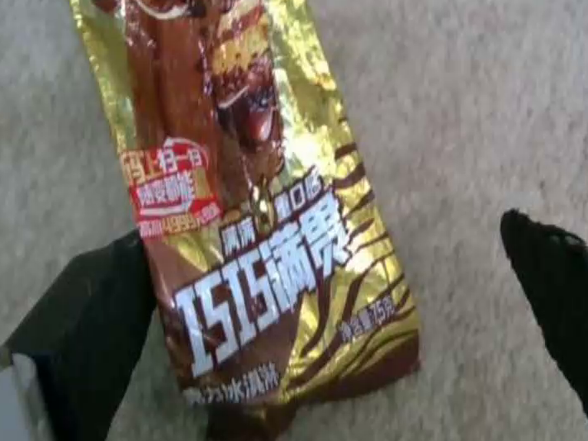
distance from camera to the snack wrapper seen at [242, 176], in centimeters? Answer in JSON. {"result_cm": 11.0}
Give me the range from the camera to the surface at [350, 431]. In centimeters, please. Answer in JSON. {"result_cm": 11.3}
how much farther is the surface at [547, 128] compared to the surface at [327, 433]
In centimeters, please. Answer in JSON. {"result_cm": 3.7}
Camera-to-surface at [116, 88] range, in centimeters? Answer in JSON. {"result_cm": 11.0}
